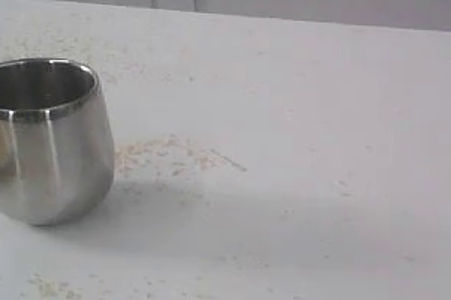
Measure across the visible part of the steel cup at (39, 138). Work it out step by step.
Real size ≈ 9.6 cm
Edge pixels: (28, 59), (52, 225)
Size in the image = √((52 − 28)² + (225 − 59)²) = 168 px
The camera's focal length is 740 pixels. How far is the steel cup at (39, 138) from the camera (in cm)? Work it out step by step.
Distance = focal length × real size / size in the image = 740 × 9.6 / 168 = 42.3 cm
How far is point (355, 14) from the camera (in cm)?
99.1
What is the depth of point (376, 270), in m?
0.411
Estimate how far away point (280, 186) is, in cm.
47.8
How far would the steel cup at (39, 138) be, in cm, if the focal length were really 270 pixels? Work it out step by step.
Distance = focal length × real size / size in the image = 270 × 9.6 / 168 = 15.4 cm
